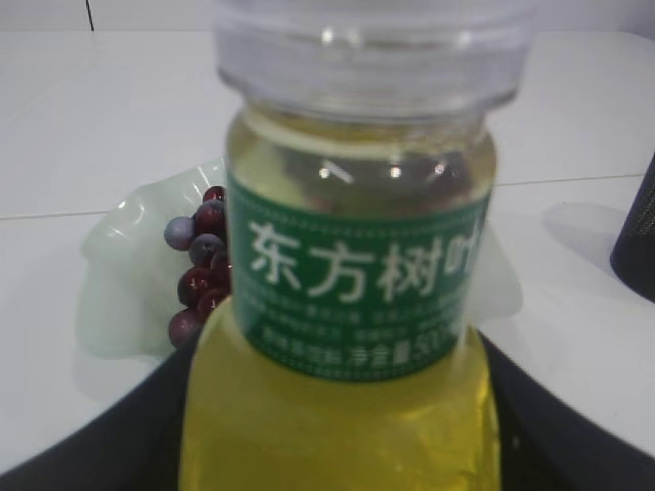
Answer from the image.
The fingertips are 115 millimeters off the work surface.
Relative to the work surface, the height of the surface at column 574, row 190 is 0 millimeters.
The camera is 207 millimeters above the work surface.
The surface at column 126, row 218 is 52 millimeters above the work surface.
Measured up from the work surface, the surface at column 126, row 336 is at 46 millimeters.
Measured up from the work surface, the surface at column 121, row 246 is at 48 millimeters.
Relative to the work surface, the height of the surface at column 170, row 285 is 33 millimeters.
